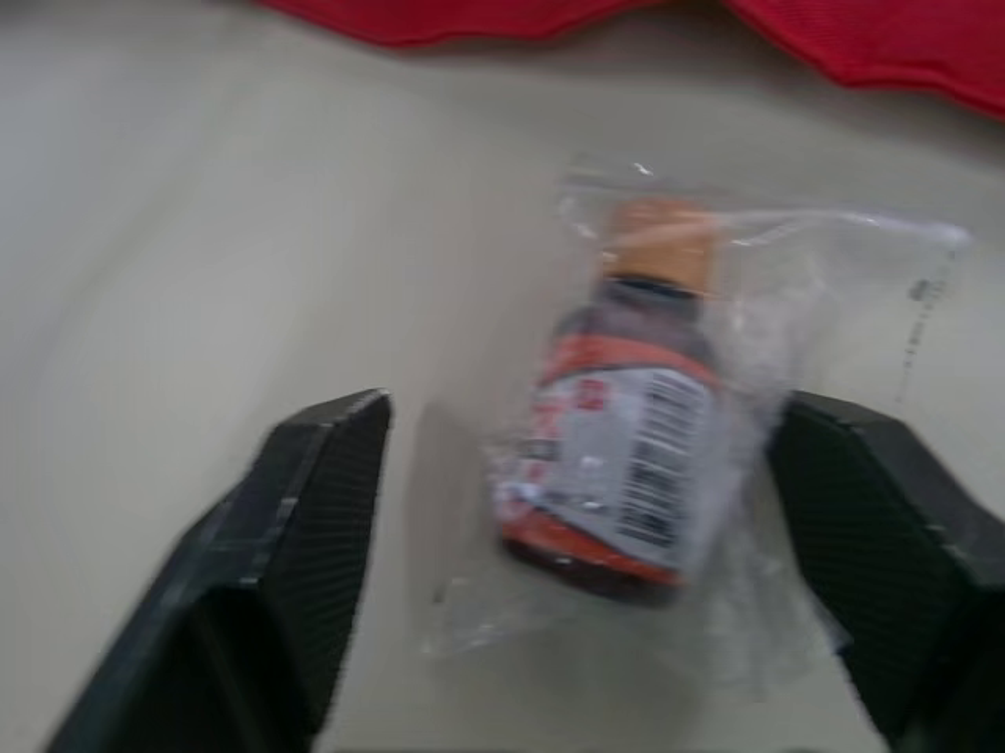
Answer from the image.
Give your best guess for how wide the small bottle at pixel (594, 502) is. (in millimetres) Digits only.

25

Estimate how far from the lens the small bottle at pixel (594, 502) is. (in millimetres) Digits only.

80

